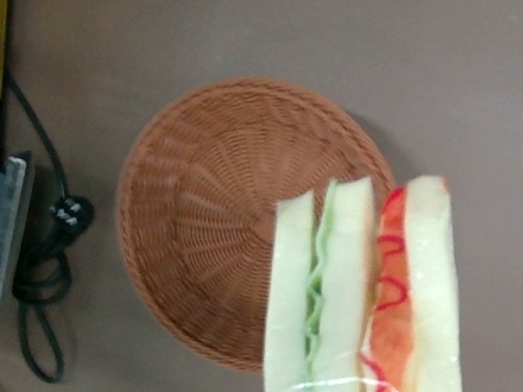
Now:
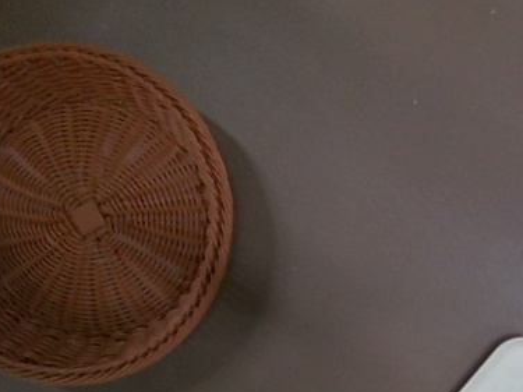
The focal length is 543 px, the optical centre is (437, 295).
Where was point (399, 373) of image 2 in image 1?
out of view
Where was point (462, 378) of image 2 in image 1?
out of view
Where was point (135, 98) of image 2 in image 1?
[272, 110]
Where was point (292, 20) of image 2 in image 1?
out of view
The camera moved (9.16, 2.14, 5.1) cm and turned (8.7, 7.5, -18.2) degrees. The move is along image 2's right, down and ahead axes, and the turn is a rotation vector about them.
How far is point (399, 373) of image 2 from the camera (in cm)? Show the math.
Match in image 1: out of view, so can't triangulate
Depth ≈ 52.8 cm
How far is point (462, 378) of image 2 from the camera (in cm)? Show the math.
Match in image 1: out of view, so can't triangulate
Depth ≈ 52.9 cm
